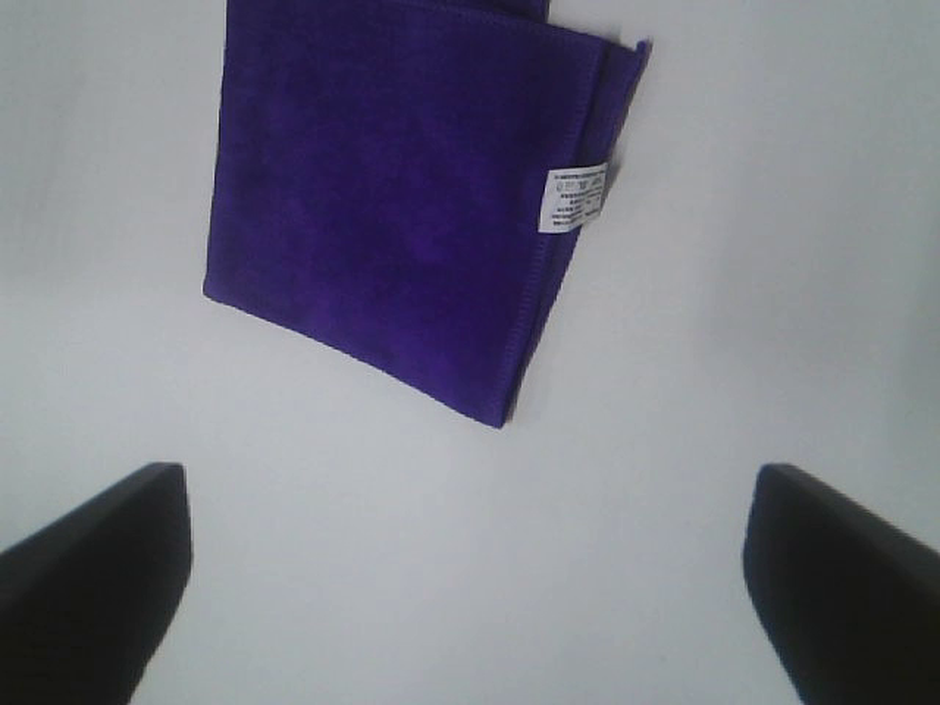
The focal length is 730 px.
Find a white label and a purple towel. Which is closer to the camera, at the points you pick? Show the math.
White label: pixel (573, 199), depth ~ 28.6 cm
Purple towel: pixel (392, 131), depth ~ 32.5 cm
Comparison: 28.6 < 32.5
Closer to the camera: white label
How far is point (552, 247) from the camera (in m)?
0.301
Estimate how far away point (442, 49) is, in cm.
31.0
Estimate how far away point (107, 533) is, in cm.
9.4
